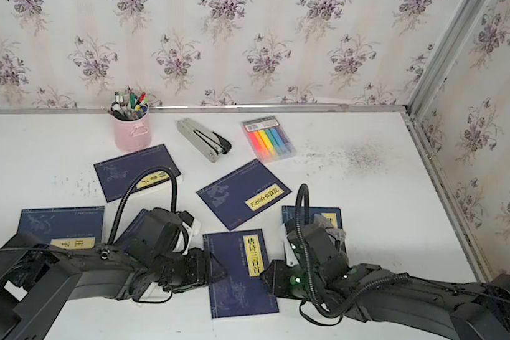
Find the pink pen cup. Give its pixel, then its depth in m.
(131, 136), 1.080 m
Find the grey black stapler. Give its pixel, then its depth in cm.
(207, 142), 113.5 cm
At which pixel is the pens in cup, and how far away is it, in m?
(127, 106), 1.094 m
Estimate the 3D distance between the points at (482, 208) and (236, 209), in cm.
55.9
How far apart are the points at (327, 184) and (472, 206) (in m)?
0.336
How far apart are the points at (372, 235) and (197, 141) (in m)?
0.461
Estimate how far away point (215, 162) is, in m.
1.121
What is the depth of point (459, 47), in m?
1.094
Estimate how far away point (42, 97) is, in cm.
124.7
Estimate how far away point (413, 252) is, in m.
0.976
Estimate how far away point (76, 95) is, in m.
1.242
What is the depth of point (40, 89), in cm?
122.9
